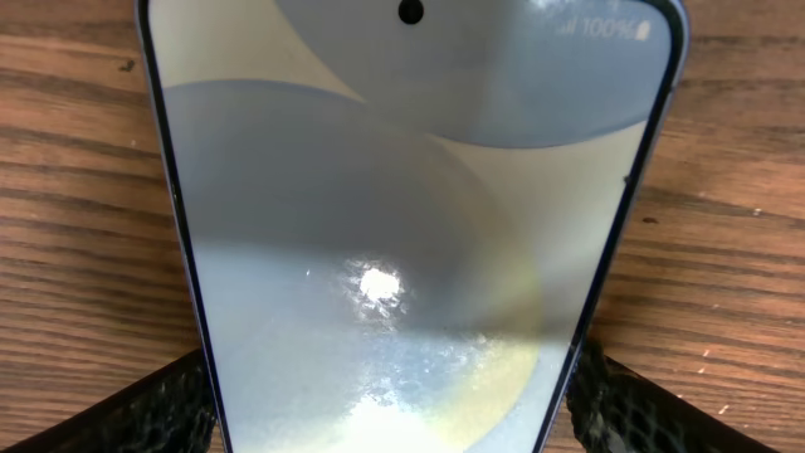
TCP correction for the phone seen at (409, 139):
0 inches to the right, then 2 inches up.
